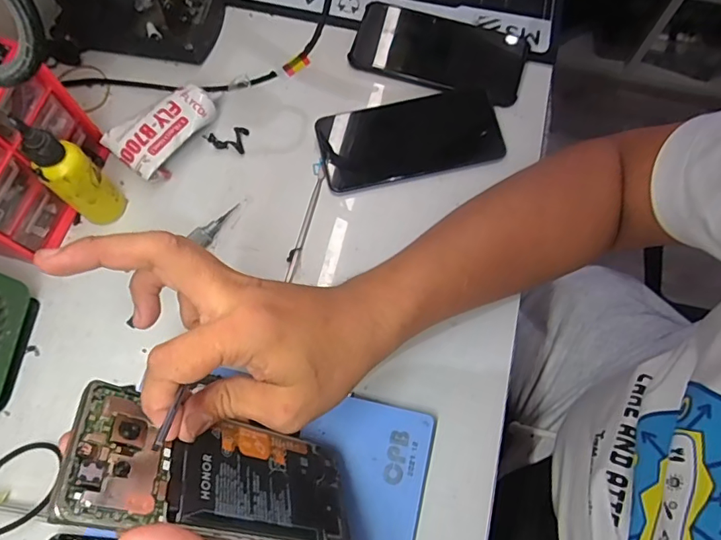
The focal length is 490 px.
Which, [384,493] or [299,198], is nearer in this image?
[384,493]

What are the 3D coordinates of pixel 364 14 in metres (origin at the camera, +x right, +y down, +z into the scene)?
(0.004, -0.257, 0.496)

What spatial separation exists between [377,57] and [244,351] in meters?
0.345

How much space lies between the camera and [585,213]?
0.349 metres

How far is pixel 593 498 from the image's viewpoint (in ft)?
1.175

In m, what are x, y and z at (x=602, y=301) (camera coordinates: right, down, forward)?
(0.280, 0.036, 0.553)

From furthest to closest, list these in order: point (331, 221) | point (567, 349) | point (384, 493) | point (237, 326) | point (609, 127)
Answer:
point (609, 127) → point (567, 349) → point (331, 221) → point (384, 493) → point (237, 326)

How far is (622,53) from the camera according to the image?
140.4cm

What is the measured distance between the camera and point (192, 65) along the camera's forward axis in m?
0.479

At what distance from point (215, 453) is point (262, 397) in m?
0.043

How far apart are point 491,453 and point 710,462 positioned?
138 millimetres

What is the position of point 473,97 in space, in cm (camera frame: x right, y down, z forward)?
(10.6, -16.1, 45.6)

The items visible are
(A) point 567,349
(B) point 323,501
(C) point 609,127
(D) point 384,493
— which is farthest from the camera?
(C) point 609,127

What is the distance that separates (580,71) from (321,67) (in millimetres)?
1268

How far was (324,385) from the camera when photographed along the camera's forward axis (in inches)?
10.19

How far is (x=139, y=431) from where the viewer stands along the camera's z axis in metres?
0.250

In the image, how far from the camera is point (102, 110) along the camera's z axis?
18.53 inches

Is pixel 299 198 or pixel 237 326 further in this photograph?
pixel 299 198

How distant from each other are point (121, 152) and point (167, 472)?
28.8cm

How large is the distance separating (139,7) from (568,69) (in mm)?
1319

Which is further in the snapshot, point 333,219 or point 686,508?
point 333,219

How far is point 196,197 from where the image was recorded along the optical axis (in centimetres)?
43.0

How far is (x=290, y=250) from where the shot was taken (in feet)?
1.342
